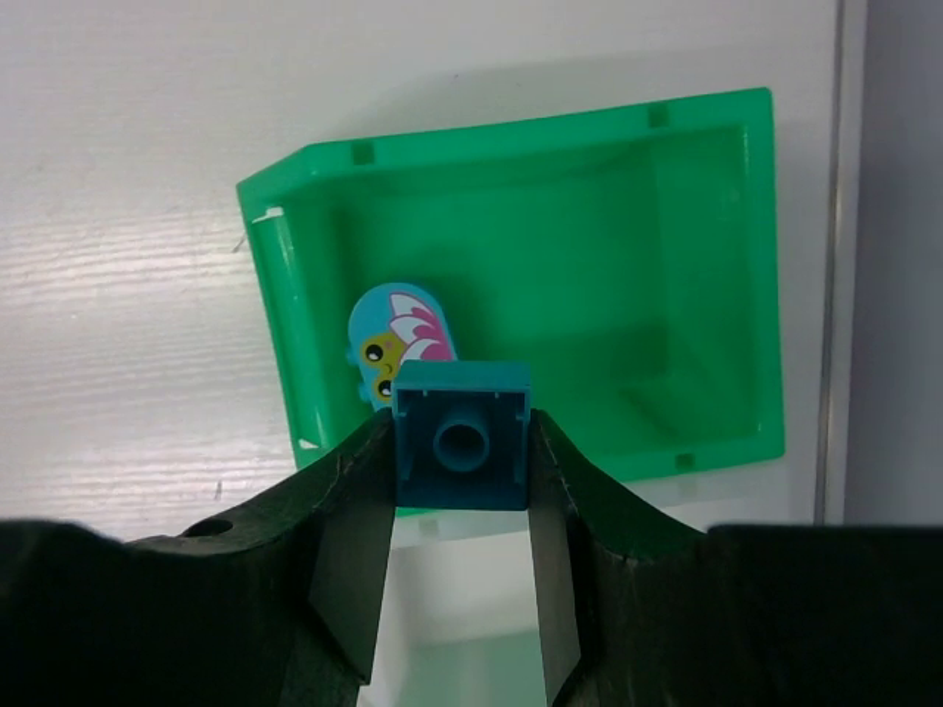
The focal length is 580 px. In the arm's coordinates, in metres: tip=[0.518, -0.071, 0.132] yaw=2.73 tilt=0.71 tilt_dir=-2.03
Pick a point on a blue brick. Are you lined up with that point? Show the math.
Blue brick: at (461, 436)
Going straight down, the gripper lands at: (462, 422)
Gap right in the image ≈ 0.000 m
Gap up in the image ≈ 0.000 m
Image right, in the arm's axes = (cos(yaw), sin(yaw)) = (cos(2.73), sin(2.73)) = (-0.916, 0.400)
Image up, in the arm's axes = (-sin(yaw), cos(yaw)) = (-0.400, -0.916)
Move = gap right × image right + gap up × image up = 0.000 × (-0.916, 0.400) + 0.000 × (-0.400, -0.916) = (0.000, 0.000) m
New position = tip + move = (0.518, -0.071) + (0.000, 0.000) = (0.518, -0.071) m
Distance to move = √(0.000² + 0.000²) = 0.000 m
Lined up (within 0.02 m)? 0.000 < 0.02, so yes
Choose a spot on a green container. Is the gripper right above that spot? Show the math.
Green container: at (591, 193)
Going straight down, the gripper lands at: (462, 422)
Gap right in the image ≈ 0.055 m
Gap up in the image ≈ 0.068 m
Image right, in the arm's axes = (cos(yaw), sin(yaw)) = (cos(2.73), sin(2.73)) = (-0.916, 0.400)
Image up, in the arm's axes = (-sin(yaw), cos(yaw)) = (-0.400, -0.916)
Move = gap right × image right + gap up × image up = 0.055 × (-0.916, 0.400) + 0.068 × (-0.400, -0.916) = (-0.078, -0.040) m
New position = tip + move = (0.518, -0.071) + (-0.078, -0.040) = (0.440, -0.111) m
Distance to move = √((-0.078)² + (-0.040)²) = 0.088 m
Lined up (within 0.02 m)? 0.088 ≥ 0.02, so no
